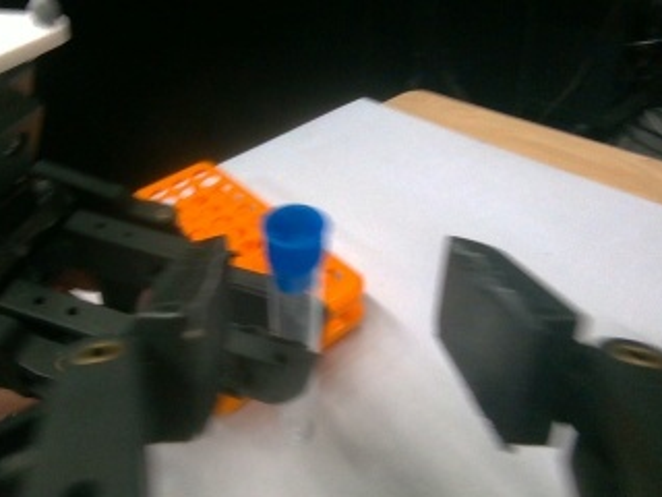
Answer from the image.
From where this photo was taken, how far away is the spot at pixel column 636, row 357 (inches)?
roughly 2.8 in

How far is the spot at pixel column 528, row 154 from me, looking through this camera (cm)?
roughly 50.3 cm

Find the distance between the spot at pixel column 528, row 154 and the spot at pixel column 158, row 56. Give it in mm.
roughly 810 mm

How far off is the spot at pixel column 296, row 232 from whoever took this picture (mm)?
roughly 111 mm

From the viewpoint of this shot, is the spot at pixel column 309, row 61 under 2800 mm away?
yes

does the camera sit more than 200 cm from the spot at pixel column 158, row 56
no

